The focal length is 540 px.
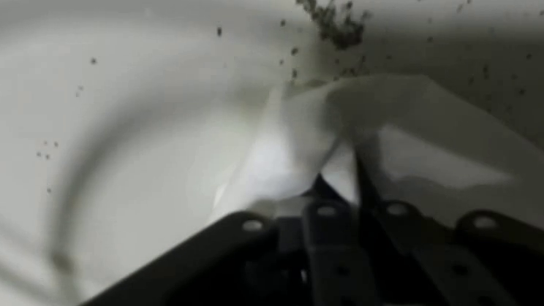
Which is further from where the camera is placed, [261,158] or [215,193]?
[215,193]

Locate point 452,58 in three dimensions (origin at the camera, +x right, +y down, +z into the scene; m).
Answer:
(0.053, -0.028, 0.162)

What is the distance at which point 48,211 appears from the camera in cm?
15.4

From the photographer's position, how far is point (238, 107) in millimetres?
153

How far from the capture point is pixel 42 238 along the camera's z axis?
159 millimetres

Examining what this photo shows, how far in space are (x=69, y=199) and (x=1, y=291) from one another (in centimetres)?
4.0

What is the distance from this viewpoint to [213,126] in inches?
6.06

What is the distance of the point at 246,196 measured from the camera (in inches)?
5.74

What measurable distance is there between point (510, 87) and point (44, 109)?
0.139 meters

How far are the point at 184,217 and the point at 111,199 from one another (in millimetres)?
23

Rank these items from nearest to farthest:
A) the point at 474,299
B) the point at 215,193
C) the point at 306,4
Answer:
the point at 474,299 → the point at 306,4 → the point at 215,193

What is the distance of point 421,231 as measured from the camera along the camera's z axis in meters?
0.121

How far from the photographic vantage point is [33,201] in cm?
15.2

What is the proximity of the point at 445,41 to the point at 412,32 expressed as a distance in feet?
0.038

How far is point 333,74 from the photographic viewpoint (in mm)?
155

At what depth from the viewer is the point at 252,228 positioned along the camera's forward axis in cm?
12.0

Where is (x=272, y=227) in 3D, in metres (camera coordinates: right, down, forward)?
(0.000, 0.017, 0.122)

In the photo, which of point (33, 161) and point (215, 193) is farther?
point (215, 193)

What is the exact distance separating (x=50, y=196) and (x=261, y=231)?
71 millimetres

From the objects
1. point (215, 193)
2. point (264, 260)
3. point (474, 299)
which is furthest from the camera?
point (215, 193)

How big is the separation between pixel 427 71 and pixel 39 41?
109 millimetres

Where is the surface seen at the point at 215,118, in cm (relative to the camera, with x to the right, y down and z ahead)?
(-1.6, -1.0, 15.3)

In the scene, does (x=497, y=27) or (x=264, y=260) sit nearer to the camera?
(x=264, y=260)
